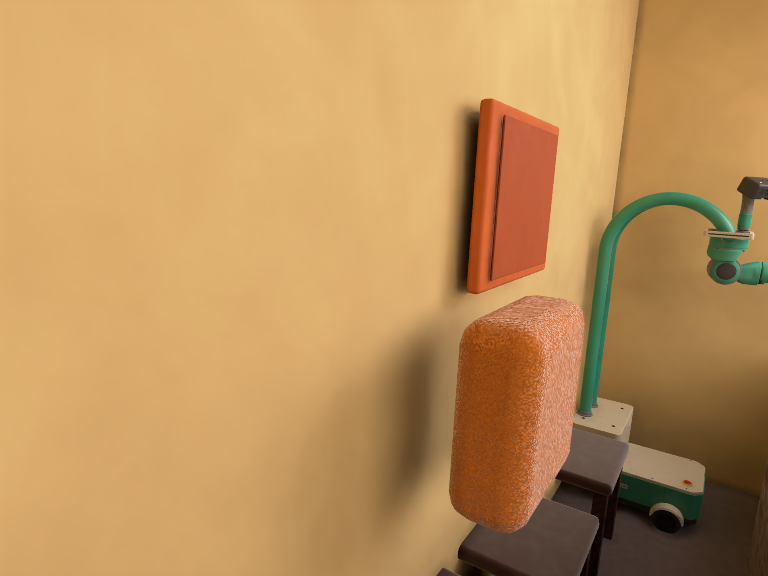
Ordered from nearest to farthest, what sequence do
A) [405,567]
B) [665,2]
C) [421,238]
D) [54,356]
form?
[54,356] → [421,238] → [405,567] → [665,2]

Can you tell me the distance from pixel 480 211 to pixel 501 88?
39.4cm

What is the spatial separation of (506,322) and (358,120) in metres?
0.43

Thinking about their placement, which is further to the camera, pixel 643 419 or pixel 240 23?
pixel 643 419

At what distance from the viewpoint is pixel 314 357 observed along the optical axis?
2.819 ft

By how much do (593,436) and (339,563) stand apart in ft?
5.54

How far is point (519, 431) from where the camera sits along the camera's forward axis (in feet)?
2.90

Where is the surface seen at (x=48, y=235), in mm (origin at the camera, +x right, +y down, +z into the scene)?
(-322, -50, 493)

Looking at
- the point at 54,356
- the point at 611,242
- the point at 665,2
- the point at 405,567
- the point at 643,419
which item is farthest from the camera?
the point at 643,419

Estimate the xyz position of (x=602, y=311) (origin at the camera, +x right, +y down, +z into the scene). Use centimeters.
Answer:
(109.2, 11.7, 256.7)

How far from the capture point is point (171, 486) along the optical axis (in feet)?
2.15

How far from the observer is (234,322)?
70.3 centimetres

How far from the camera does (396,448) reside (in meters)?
1.15

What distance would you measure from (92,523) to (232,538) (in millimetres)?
238

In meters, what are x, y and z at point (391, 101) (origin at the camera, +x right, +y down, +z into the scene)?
(0.014, -0.342, 0.942)

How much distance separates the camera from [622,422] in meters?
2.62

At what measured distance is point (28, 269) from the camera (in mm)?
483

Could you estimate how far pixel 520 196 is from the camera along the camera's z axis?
4.401 ft

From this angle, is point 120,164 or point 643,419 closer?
point 120,164

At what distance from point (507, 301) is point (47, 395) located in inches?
52.81

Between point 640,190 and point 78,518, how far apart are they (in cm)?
299.1

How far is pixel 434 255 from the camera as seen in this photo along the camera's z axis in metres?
1.17

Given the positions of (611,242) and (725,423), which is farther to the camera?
(725,423)
